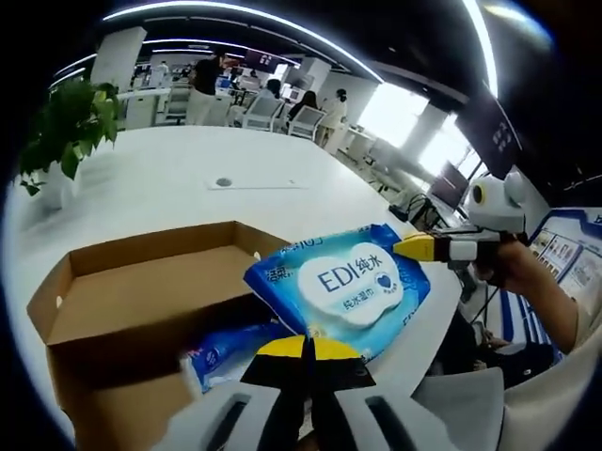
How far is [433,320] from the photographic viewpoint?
390mm

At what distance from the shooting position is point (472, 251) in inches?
6.19

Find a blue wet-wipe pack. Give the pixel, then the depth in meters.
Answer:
(343, 287), 0.147 meters

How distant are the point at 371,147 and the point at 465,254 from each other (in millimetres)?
4546

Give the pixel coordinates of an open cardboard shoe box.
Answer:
[141,291]

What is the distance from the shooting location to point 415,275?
197 mm

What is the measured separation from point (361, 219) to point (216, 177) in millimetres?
433

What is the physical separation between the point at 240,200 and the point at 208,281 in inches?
10.78

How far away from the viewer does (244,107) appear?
2.003 meters

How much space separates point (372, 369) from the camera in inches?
9.96

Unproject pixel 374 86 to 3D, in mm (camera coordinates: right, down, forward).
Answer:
(1675, -4109, 3714)

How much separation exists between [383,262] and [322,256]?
6.8 cm

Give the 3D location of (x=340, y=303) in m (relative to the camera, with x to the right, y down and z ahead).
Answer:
(0.022, 0.042, 0.136)

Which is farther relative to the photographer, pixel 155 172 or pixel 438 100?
pixel 438 100

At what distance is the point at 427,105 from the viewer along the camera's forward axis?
3.060 meters

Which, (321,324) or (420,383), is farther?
(420,383)

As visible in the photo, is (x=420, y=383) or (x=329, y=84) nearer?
(x=420, y=383)

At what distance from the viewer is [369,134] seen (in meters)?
4.139

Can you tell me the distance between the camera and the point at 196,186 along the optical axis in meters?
0.394
